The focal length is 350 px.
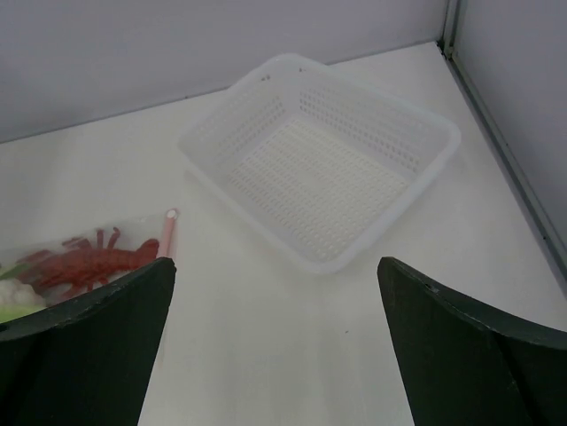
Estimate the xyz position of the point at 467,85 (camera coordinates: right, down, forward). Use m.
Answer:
(0.325, -0.230, 0.608)

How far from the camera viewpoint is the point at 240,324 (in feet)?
1.502

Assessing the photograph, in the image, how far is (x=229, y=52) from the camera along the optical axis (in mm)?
704

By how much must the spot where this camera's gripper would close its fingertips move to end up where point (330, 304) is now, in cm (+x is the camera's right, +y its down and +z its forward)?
(6.4, 9.3, 29.4)

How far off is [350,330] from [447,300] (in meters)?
0.347

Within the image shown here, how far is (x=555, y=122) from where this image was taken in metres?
0.420

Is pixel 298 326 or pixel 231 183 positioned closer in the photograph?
pixel 298 326

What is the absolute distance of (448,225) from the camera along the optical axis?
465mm

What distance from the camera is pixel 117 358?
100 millimetres

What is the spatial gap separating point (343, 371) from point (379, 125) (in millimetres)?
337

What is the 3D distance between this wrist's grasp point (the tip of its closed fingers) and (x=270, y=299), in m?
0.330

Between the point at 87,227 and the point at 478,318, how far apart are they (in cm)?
67.2

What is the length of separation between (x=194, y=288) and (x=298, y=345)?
0.174m

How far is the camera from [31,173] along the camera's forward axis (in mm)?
752

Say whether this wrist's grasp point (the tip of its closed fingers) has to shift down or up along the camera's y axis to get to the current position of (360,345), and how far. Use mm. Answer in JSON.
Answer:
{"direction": "down", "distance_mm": 133}

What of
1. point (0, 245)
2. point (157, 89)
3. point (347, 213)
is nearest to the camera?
point (347, 213)

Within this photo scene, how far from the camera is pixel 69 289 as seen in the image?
1.749 feet

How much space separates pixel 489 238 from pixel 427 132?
0.516ft

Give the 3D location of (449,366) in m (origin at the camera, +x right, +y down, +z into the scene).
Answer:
(0.042, 0.038, 0.087)

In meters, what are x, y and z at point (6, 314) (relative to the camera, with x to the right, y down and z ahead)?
(-0.352, 0.125, 0.436)

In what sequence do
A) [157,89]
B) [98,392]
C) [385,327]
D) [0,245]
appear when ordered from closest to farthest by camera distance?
[98,392] < [385,327] < [0,245] < [157,89]

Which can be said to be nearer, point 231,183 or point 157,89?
point 231,183

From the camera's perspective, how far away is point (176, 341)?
1.527 ft

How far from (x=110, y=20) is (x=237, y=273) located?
1.758 feet

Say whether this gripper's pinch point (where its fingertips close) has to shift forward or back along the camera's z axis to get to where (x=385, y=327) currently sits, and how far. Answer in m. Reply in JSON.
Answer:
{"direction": "forward", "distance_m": 0.265}

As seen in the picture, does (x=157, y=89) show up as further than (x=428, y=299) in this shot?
Yes

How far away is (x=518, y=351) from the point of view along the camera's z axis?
61mm
